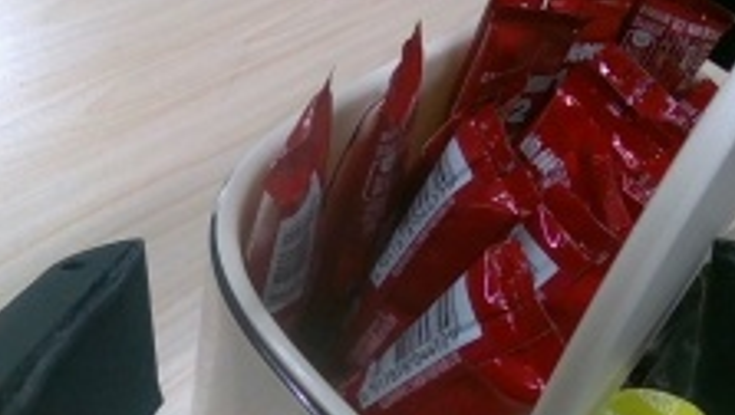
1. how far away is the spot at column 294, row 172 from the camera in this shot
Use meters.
0.108 meters
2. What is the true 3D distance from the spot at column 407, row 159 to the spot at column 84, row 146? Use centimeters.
20.8 centimeters
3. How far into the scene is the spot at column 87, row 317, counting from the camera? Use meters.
0.080 meters
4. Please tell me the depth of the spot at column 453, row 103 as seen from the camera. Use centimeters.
18.0 centimeters
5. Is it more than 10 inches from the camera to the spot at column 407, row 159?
No
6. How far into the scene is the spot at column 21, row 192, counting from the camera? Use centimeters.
28.3 centimeters
